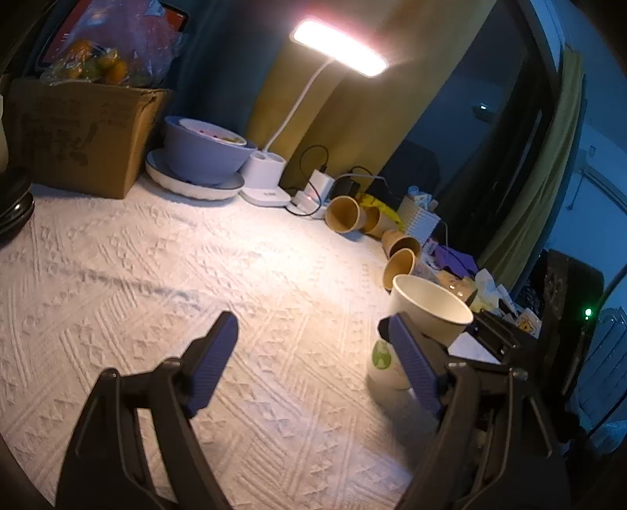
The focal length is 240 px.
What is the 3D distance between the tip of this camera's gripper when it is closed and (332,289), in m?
0.17

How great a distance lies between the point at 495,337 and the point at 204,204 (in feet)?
1.25

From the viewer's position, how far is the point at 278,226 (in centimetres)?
37.6

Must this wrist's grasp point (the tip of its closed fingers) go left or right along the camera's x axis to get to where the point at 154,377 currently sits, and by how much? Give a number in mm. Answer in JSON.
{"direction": "left", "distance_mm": 53}

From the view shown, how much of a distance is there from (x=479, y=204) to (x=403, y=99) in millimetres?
906

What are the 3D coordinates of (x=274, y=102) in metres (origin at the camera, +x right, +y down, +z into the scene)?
(-0.068, -0.275, 0.372)

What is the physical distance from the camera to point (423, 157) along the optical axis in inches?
93.64

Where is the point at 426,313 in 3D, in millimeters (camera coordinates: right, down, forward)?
(76, 39, 142)

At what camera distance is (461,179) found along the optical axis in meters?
1.11

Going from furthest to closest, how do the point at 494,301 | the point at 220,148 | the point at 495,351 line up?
the point at 494,301 → the point at 220,148 → the point at 495,351

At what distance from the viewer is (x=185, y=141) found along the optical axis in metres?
0.27

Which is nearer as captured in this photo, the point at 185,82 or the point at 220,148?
the point at 220,148

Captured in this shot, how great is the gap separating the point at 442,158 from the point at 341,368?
9.442 ft

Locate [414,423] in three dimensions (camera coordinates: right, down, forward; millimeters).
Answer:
(96, 158, 168)

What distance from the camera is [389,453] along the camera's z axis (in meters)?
0.13

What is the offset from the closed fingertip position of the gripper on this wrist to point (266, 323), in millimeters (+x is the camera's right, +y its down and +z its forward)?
(-39, 25, 71)

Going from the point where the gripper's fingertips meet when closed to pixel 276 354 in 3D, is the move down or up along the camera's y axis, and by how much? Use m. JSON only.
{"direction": "down", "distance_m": 0.045}

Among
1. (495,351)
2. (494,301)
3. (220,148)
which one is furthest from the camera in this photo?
(494,301)

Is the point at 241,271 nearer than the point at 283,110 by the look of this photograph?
Yes

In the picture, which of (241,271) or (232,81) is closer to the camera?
(241,271)

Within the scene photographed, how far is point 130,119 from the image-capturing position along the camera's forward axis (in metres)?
0.17

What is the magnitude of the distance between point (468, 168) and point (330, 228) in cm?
112.0

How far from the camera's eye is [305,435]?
0.13 meters

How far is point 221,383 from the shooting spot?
13.4cm

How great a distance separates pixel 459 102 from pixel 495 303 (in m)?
2.90

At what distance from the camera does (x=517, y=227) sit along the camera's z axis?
91.6cm

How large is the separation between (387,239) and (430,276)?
153mm
